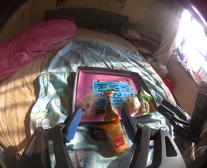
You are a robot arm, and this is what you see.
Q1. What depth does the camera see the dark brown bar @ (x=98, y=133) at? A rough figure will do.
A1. 7 inches.

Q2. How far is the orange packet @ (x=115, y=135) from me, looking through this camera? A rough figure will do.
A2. 6 inches.

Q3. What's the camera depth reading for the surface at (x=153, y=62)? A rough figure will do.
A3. 49 inches.

